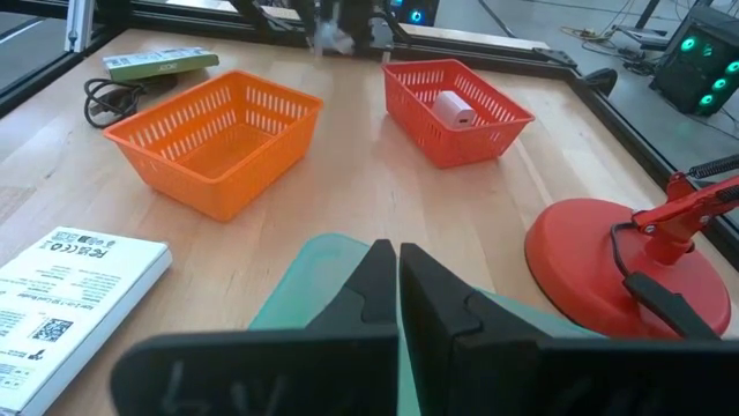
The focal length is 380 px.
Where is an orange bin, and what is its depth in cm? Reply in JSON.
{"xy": [209, 146], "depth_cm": 37.7}
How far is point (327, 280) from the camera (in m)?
0.218
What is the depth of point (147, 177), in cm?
30.8
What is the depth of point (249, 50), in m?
0.575
